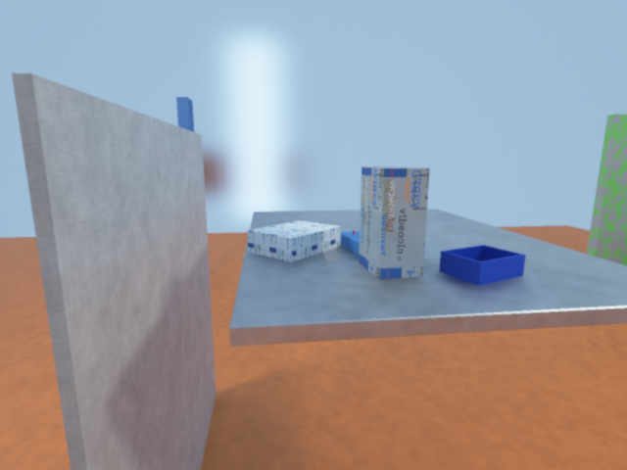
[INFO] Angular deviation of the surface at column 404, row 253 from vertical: 0°
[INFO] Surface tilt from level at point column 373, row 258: 90°
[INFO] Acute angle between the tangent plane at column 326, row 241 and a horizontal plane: 90°
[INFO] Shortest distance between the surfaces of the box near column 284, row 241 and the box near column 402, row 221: 11.2 centimetres
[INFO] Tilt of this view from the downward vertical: 78°
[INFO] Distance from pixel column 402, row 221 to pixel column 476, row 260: 14.5 centimetres
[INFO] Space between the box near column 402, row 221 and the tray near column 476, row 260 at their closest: 4.7 centimetres
